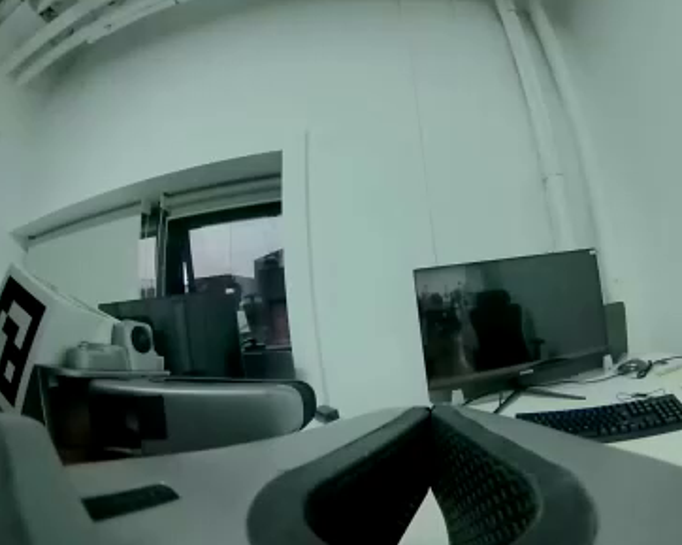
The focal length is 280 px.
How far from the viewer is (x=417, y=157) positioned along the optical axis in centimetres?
108.1

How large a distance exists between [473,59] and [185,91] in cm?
146.7

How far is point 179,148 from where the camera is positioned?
129.5cm

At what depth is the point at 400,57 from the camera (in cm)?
114.7

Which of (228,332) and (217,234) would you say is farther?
(217,234)

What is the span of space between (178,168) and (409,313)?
1220 millimetres

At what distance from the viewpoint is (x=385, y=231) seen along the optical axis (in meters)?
1.077

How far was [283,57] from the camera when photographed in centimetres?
125.9

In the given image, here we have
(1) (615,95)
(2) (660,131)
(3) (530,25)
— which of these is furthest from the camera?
(3) (530,25)

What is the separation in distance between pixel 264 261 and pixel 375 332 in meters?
0.679

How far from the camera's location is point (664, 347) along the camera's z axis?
0.666 meters

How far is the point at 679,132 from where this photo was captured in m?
0.495

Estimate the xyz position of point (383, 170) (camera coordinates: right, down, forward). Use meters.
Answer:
(0.156, -0.408, 1.101)

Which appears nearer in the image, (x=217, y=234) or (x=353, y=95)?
(x=353, y=95)

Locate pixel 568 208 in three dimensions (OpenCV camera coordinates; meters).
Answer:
(0.870, -0.261, 0.863)

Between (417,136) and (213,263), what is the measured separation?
115.2 cm

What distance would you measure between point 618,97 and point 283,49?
1647 mm

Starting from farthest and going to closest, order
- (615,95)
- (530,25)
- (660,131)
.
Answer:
(530,25) → (615,95) → (660,131)

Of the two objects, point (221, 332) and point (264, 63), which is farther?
point (264, 63)

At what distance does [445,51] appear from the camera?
1112 millimetres

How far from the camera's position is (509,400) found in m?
0.747

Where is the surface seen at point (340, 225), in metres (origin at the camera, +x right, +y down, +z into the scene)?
(-0.007, -0.181, 1.111)

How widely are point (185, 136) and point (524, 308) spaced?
1.613 meters
